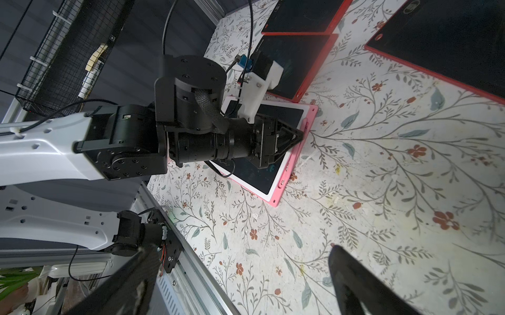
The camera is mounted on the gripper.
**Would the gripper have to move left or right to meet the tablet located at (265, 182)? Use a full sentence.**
In this image, the tablet located at (265, 182) sits on the gripper's right.

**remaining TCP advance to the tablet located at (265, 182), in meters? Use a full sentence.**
The remaining forward travel before the fingers are even with the tablet located at (265, 182) is 0.219 m.

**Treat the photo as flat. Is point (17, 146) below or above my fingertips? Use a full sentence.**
Point (17, 146) appears above the fingertips in the photo.

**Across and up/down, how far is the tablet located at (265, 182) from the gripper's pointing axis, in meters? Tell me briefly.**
It's 0.037 m to the right and 0.107 m down.

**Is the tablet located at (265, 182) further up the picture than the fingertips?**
Yes.

